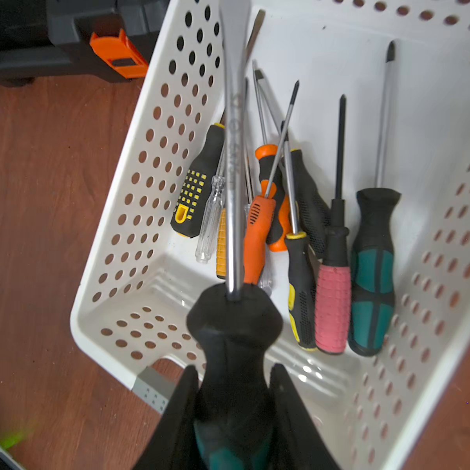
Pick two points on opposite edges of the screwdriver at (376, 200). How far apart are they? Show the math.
True size ≈ 18.2 cm
Endpoints: (369, 356), (383, 84)
Size in the image = √((383 − 369)² + (356 − 84)²) = 272 px
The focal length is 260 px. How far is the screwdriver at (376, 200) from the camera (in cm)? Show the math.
Distance = focal length × true size / size in the image = 260 × 18.2 / 272 = 17.4 cm
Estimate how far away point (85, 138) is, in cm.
29.2
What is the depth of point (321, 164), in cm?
21.0
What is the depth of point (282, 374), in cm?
7.6
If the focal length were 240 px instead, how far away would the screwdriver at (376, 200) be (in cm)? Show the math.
Distance = focal length × true size / size in the image = 240 × 18.2 / 272 = 16.1 cm
